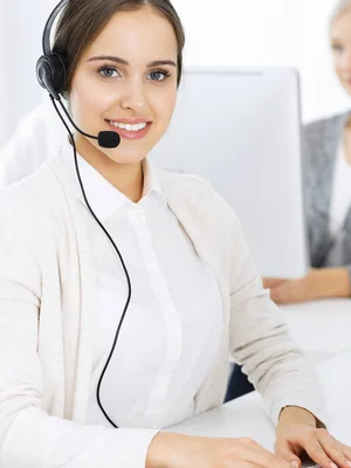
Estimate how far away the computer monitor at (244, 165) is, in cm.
243.7
